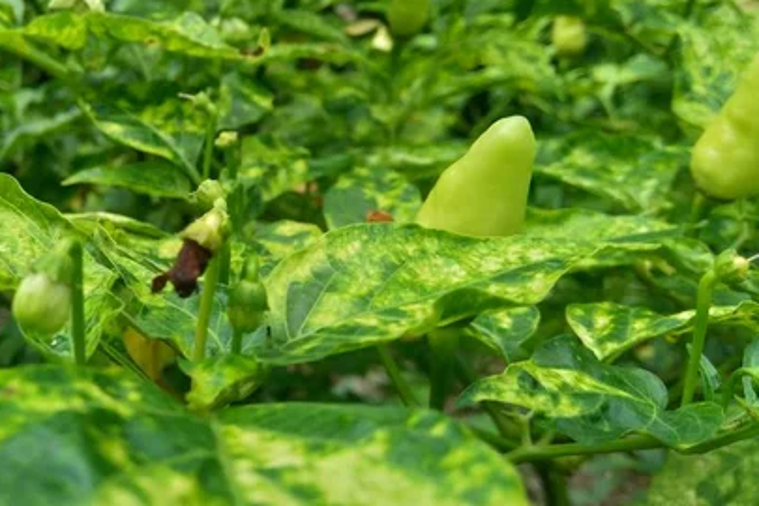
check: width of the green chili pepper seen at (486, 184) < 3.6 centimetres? yes
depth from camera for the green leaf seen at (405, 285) The camera is 23.5 centimetres from the green leaf seen at (405, 285).
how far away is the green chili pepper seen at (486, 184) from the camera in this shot Looks like 26.5 centimetres.
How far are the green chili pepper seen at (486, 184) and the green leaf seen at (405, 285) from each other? I'd say 4.0 centimetres.
